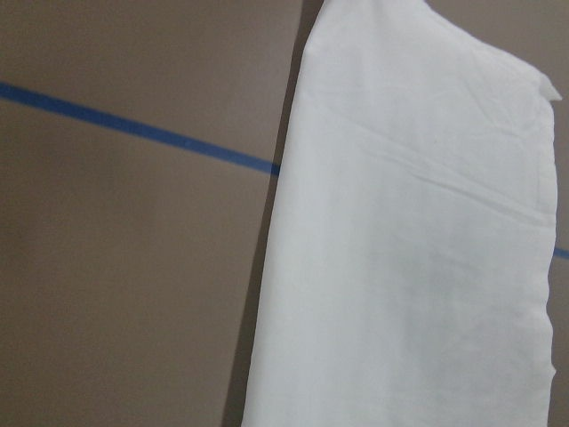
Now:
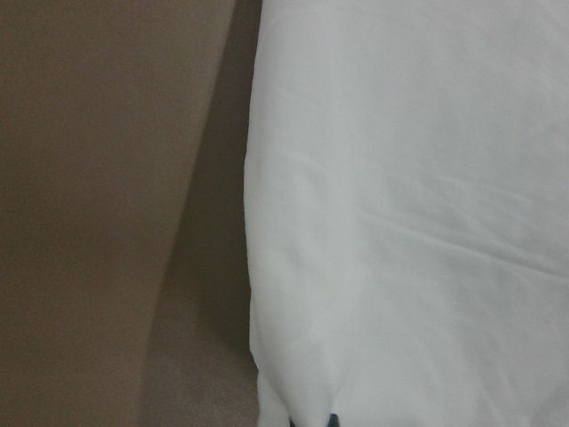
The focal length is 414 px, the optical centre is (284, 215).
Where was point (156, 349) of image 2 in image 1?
out of view
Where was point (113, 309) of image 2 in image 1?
out of view
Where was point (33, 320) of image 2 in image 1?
out of view
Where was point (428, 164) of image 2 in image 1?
[376, 393]
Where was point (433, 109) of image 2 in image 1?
[377, 354]
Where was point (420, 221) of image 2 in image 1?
out of view
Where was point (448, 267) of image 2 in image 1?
out of view
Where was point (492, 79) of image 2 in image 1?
[417, 320]
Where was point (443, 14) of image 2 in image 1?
[380, 286]
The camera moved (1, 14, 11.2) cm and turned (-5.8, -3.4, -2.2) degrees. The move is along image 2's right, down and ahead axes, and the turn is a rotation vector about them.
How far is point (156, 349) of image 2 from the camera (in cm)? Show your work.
Same point in image 1: out of view, so can't triangulate
Estimated depth ≈ 17.4 cm
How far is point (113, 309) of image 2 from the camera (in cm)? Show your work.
Same point in image 1: out of view, so can't triangulate
Estimated depth ≈ 16.7 cm
